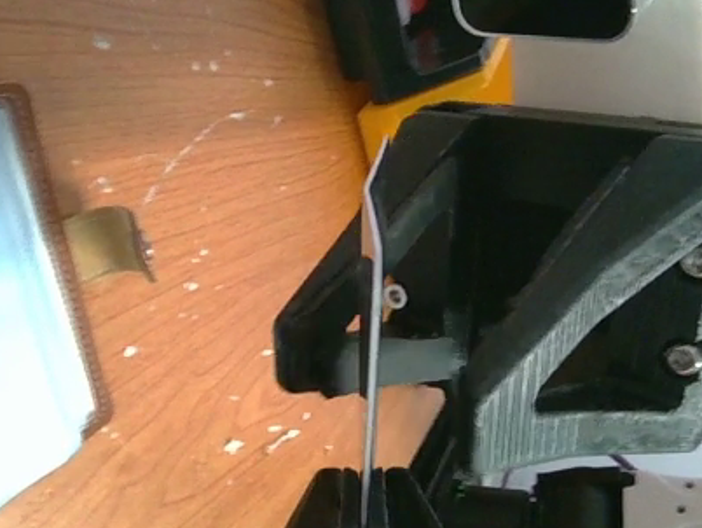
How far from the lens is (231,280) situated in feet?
0.943

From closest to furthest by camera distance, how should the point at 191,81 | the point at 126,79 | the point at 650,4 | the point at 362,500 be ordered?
the point at 362,500 < the point at 650,4 < the point at 126,79 < the point at 191,81

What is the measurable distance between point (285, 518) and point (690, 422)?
0.731 ft

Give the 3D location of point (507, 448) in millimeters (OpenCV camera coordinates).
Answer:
(25, 30, 110)

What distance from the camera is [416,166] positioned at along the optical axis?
151 mm

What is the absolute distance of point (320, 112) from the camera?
14.78 inches

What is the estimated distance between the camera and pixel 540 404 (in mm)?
119

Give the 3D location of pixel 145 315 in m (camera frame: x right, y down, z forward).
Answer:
(-0.071, 0.018, 0.237)

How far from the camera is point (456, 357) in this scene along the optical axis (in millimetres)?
176

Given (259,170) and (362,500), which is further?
(259,170)

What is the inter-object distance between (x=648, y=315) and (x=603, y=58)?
6.3 centimetres

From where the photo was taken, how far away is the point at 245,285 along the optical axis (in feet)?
0.976

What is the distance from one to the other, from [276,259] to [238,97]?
76 millimetres

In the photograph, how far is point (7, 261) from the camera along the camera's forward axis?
171 millimetres

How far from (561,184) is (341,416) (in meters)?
0.256

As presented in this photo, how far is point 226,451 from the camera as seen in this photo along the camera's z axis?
0.279 meters

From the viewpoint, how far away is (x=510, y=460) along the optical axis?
11.2 cm

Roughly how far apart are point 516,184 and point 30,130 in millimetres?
133

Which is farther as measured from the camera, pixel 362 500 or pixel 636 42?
pixel 636 42

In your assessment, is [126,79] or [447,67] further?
[447,67]

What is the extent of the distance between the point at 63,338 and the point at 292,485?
6.79 inches

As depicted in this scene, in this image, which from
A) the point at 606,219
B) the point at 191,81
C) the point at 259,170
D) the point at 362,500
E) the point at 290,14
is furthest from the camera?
the point at 290,14

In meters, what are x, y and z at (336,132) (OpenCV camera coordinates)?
(-0.009, -0.075, 0.392)
